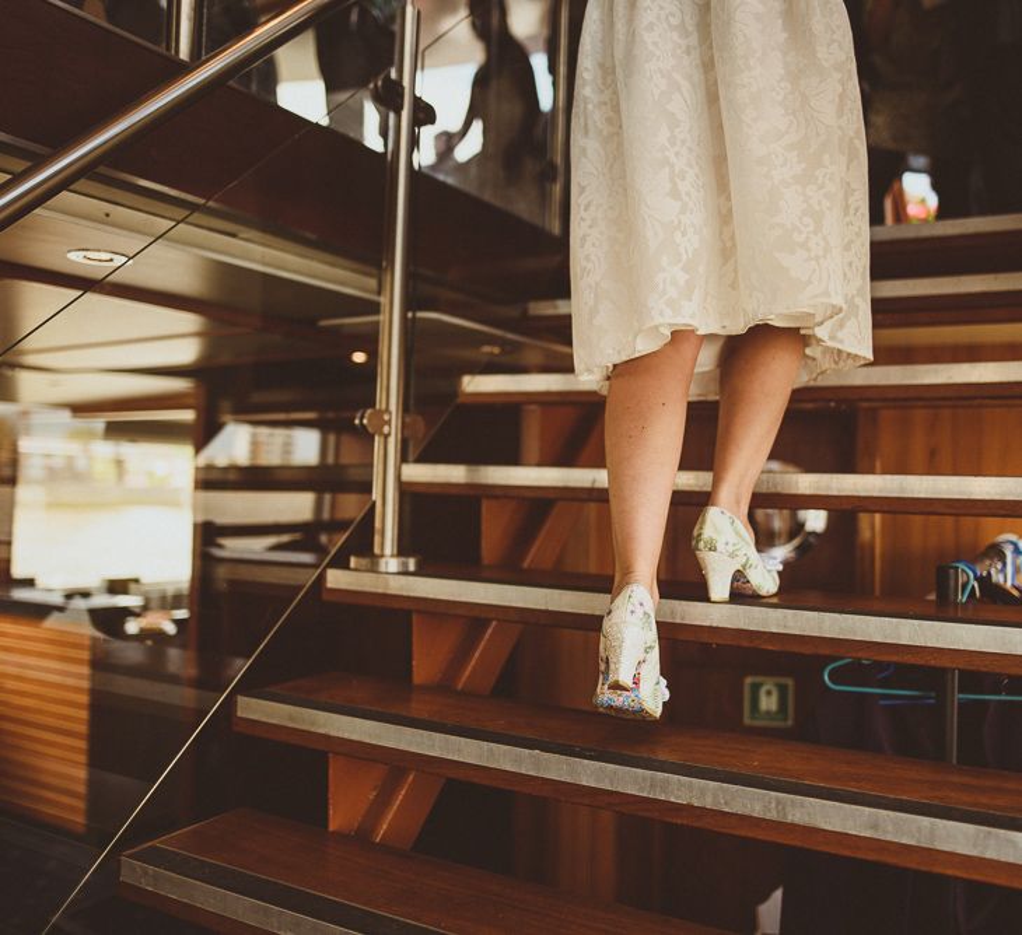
the white floral high heel shoe located at (630, 658) width across (metres) = 0.07
depth at the metal bracket located at (384, 423) (metres) = 2.25
the metal bracket located at (384, 423) actual length (metres) = 0.11
estimated depth of the white floral high heel shoe located at (630, 658) (metres) = 1.69
